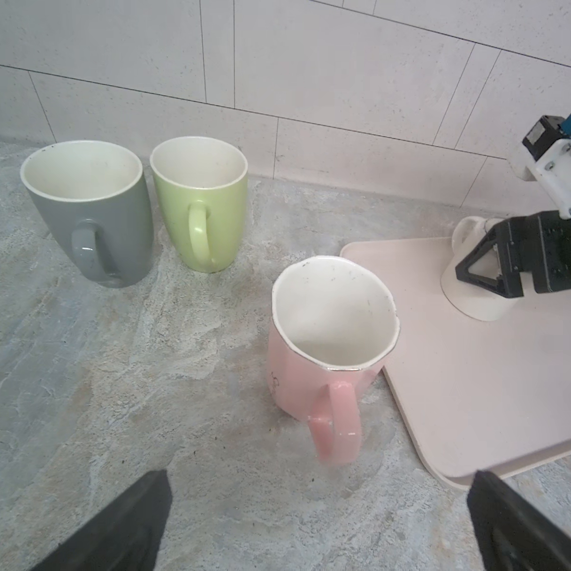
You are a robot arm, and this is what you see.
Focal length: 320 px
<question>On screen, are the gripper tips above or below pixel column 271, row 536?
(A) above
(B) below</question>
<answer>(A) above</answer>
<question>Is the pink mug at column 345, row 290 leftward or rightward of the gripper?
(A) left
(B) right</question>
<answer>(B) right</answer>
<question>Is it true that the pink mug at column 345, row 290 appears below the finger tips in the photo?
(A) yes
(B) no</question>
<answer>(B) no</answer>
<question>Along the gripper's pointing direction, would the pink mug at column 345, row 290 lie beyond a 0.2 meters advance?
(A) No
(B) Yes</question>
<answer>(A) No</answer>
